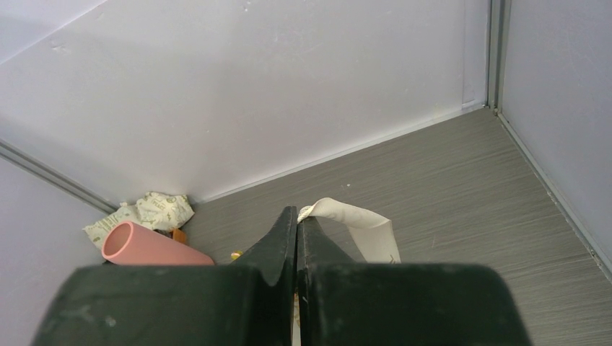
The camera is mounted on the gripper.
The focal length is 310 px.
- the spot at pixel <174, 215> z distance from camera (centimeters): 97
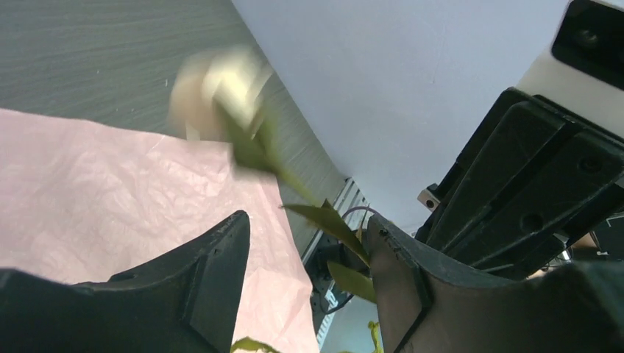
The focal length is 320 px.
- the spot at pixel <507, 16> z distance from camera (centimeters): 60
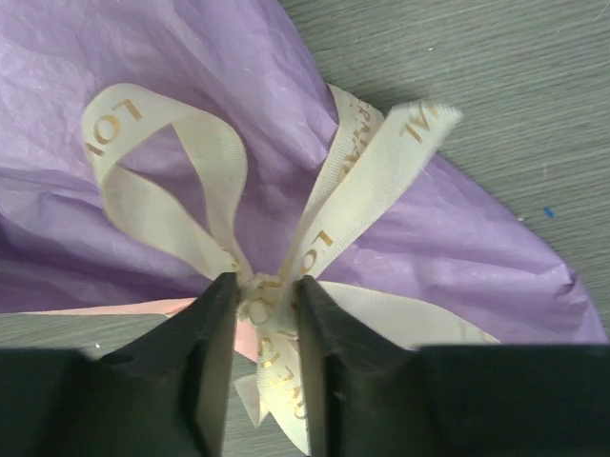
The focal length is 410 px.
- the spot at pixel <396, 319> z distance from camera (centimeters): 17
